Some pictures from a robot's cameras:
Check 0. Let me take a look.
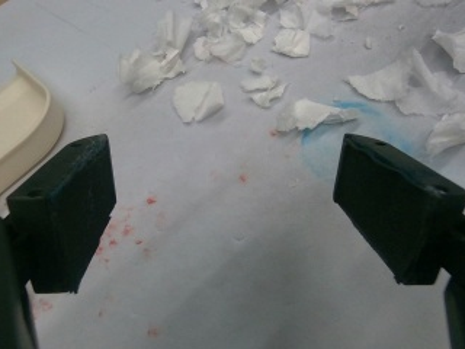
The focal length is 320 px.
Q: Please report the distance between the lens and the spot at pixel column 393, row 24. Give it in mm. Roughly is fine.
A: roughly 188 mm
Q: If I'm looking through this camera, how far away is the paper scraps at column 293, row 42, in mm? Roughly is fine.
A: roughly 193 mm
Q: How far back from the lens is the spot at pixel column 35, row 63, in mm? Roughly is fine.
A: roughly 243 mm
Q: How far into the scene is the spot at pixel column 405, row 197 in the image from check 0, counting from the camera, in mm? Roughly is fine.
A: roughly 81 mm
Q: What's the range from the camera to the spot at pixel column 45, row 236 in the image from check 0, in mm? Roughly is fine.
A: roughly 70 mm
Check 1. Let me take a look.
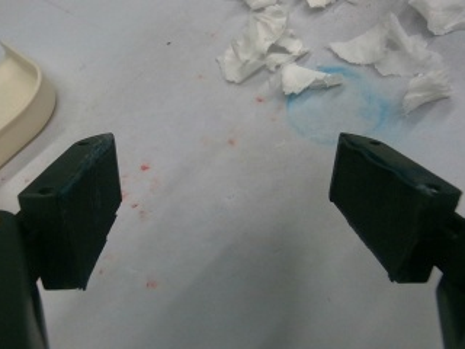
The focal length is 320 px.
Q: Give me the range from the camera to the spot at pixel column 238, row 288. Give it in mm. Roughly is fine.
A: roughly 120 mm
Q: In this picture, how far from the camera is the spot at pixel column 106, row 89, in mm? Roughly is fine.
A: roughly 194 mm
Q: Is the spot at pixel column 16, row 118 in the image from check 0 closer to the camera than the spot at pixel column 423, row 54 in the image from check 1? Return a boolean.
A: false
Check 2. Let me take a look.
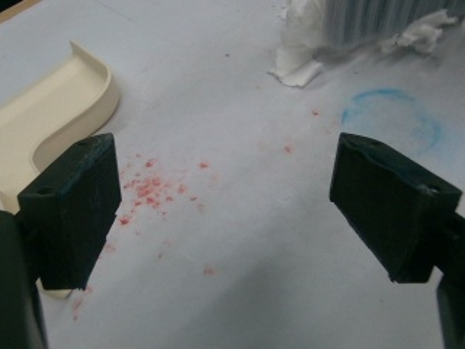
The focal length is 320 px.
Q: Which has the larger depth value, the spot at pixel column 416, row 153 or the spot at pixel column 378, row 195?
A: the spot at pixel column 416, row 153
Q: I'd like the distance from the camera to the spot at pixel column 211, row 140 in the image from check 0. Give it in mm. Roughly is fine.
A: roughly 165 mm
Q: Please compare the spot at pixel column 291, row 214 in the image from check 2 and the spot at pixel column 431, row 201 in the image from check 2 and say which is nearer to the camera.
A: the spot at pixel column 431, row 201 in the image from check 2
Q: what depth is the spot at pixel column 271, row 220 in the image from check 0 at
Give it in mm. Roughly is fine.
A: roughly 135 mm
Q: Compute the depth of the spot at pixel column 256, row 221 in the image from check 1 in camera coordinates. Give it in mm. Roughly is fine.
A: roughly 133 mm
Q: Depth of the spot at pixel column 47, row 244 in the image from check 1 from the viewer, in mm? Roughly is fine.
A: roughly 72 mm
